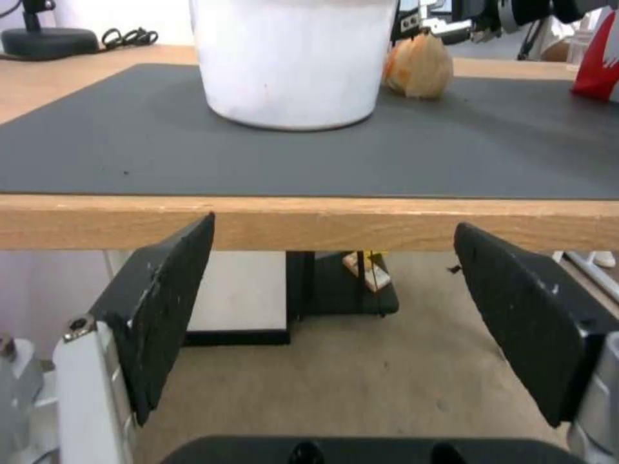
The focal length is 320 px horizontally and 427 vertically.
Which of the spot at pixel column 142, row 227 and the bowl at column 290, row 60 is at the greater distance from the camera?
the bowl at column 290, row 60
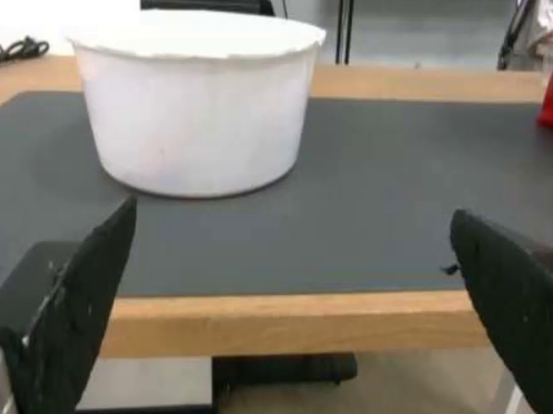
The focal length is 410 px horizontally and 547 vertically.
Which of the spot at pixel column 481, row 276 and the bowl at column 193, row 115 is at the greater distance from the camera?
the bowl at column 193, row 115
